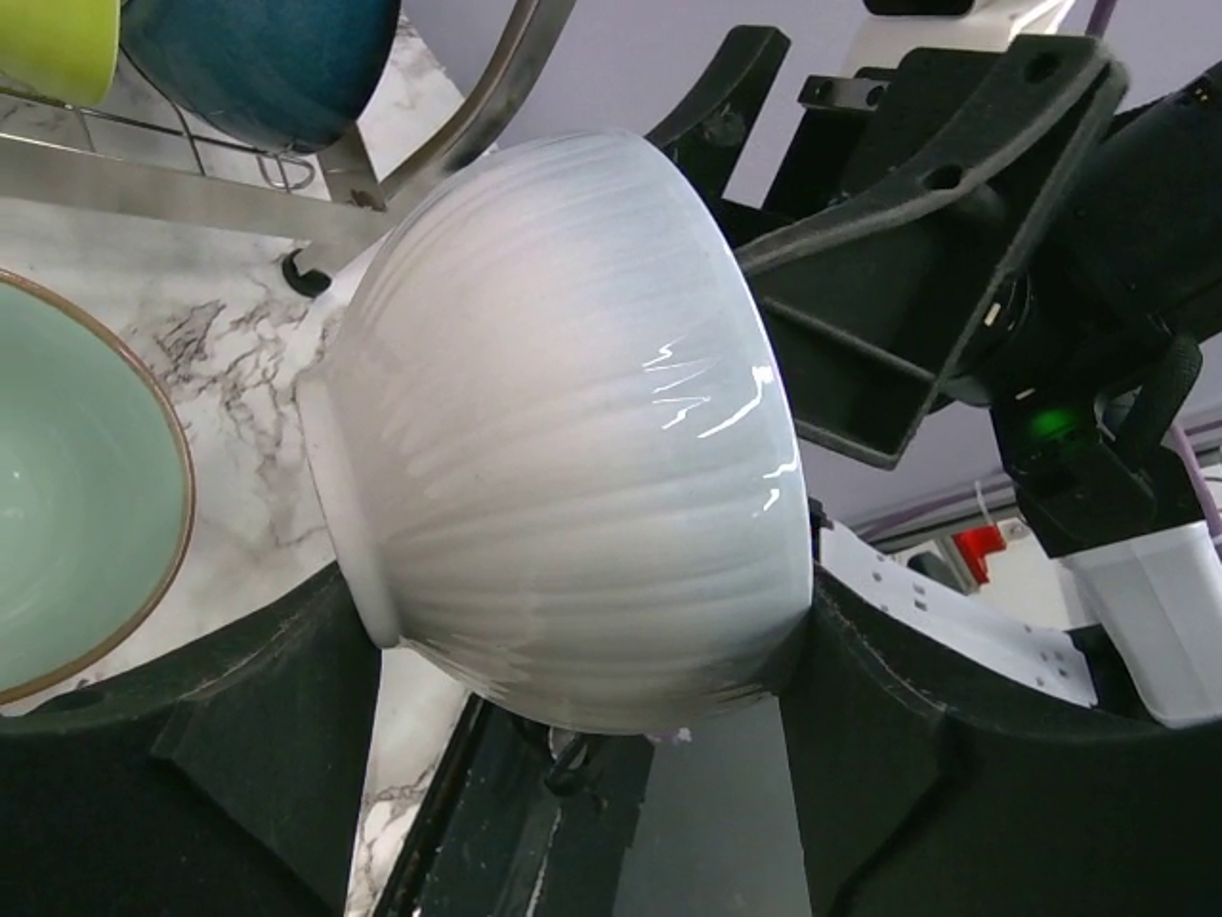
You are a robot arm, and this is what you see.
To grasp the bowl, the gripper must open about 70 millimeters.
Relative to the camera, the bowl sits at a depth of 98 millimeters.
